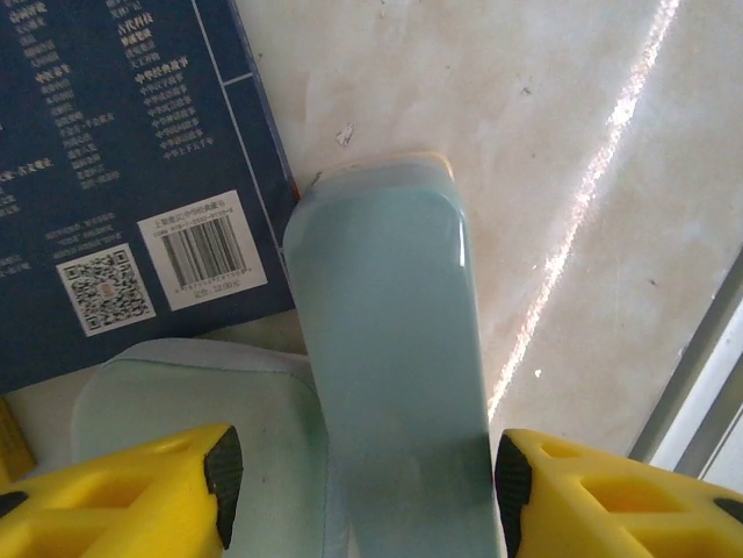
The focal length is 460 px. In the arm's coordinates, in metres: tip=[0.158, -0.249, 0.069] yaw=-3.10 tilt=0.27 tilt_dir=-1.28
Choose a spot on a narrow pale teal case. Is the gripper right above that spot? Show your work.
Narrow pale teal case: at (382, 349)
Where the gripper would land: (371, 420)
Error right in the picture ≈ 0.002 m
Error up in the picture ≈ 0.018 m
Picture right, in the arm's axes = (cos(yaw), sin(yaw)) = (cos(-3.10), sin(-3.10)) = (-0.999, -0.042)
Picture up, in the arm's axes = (-sin(yaw), cos(yaw)) = (0.042, -0.999)
Move = error right × picture right + error up × picture up = 0.002 × (-0.999, -0.042) + 0.018 × (0.042, -0.999) = (-0.001, -0.018) m
New position = tip + move = (0.158, -0.249) + (-0.001, -0.018) = (0.157, -0.267) m
Length of the move = √((-0.001)² + (-0.018)²) = 0.018 m
Lined up (within 0.02 m)? 0.018 < 0.02, so yes
